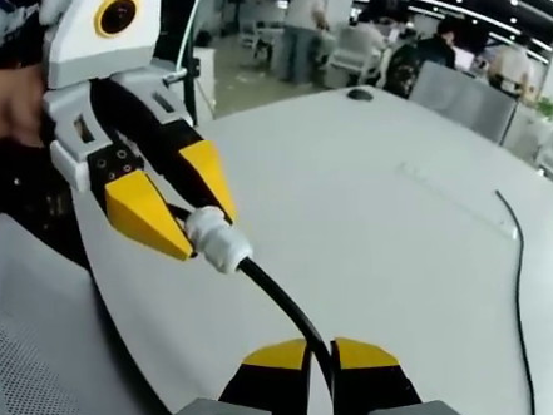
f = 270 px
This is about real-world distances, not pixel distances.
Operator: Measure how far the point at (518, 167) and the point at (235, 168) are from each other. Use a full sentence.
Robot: Taking depth into account, the point at (518, 167) and the point at (235, 168) are 93.6 cm apart.
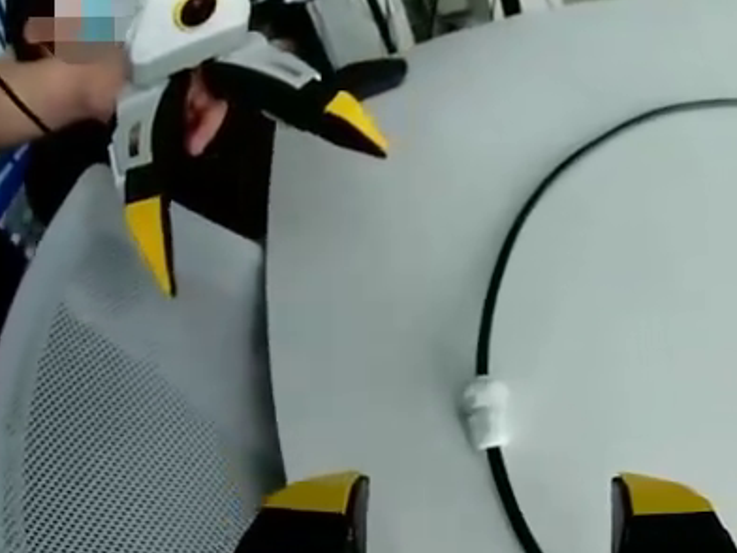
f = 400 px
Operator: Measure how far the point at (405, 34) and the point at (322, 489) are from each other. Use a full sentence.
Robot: Taking depth into account, the point at (405, 34) and the point at (322, 489) are 194.4 cm apart.
